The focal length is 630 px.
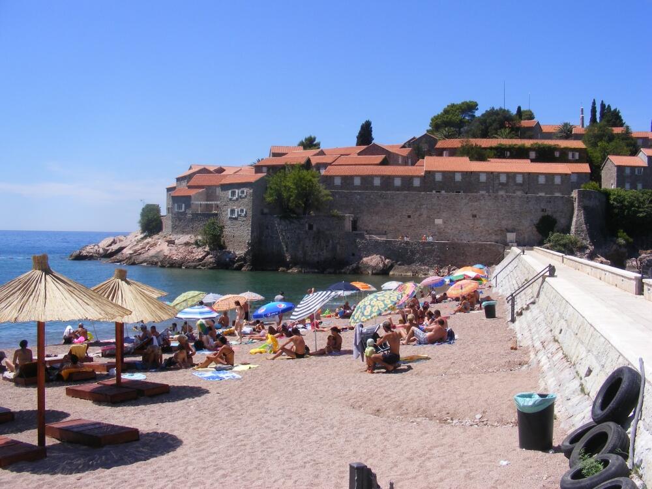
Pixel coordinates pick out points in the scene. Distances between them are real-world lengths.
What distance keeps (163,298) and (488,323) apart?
21.9 meters

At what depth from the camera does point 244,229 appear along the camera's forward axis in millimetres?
57844

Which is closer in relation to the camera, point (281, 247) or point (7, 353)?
point (7, 353)

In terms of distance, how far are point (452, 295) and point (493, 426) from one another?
14.5 m

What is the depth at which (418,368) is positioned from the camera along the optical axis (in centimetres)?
1239

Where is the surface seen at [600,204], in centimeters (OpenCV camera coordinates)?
(2345, -342, 5341)

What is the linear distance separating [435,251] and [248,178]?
18.5m

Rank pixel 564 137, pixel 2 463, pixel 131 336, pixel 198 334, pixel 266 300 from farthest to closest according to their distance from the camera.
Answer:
1. pixel 564 137
2. pixel 266 300
3. pixel 131 336
4. pixel 198 334
5. pixel 2 463

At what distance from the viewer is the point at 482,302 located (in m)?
22.6

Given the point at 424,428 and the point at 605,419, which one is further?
the point at 424,428

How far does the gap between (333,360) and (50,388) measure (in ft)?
19.4

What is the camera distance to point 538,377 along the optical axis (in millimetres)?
9891

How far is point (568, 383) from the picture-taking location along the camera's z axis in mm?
8195

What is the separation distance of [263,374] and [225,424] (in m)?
3.91

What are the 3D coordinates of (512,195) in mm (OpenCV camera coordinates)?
(16031, -4183, 53906)

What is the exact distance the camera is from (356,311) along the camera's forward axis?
1488cm

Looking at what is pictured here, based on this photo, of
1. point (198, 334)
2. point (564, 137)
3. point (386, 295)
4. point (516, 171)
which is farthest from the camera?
point (564, 137)

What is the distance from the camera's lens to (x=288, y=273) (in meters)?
54.2

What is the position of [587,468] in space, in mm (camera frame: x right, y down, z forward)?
(2252, 1932, 5398)

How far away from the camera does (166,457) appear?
7.48 meters

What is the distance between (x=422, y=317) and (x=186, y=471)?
526 inches

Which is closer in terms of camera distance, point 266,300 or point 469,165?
point 266,300

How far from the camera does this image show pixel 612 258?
52.3 m
